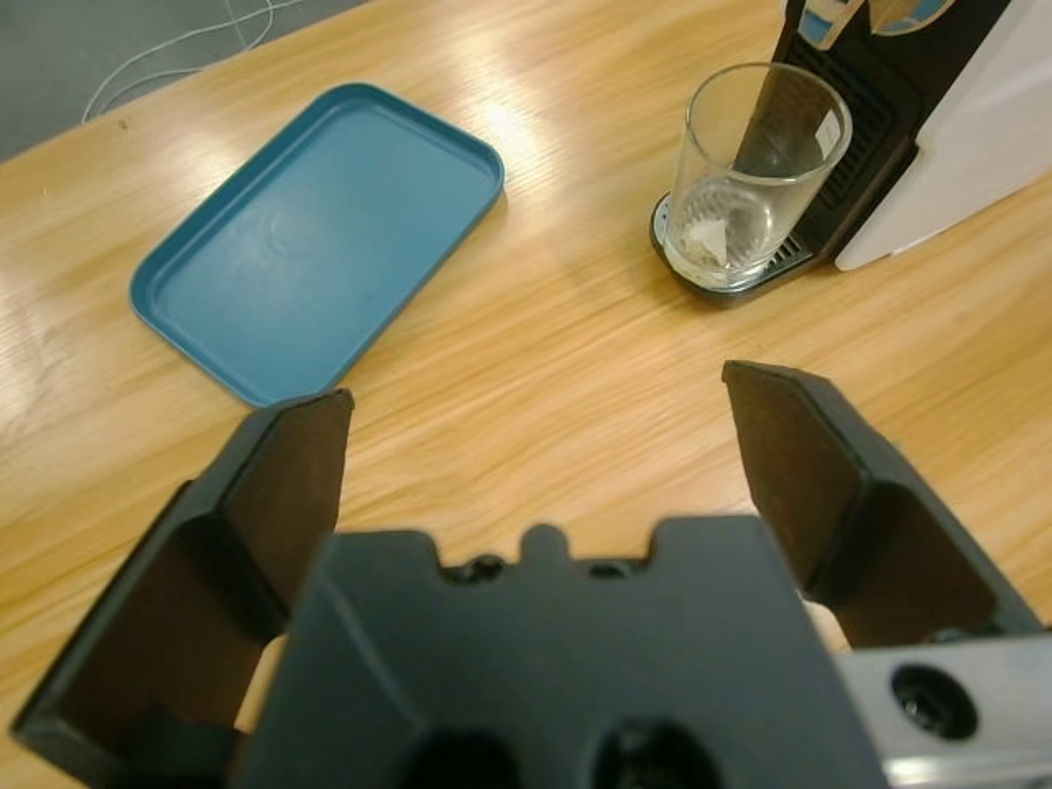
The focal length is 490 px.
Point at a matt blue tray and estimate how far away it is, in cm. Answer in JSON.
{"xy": [322, 240], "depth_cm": 33.8}
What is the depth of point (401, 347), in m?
0.313
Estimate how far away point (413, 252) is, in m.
0.332
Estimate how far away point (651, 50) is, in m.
0.382
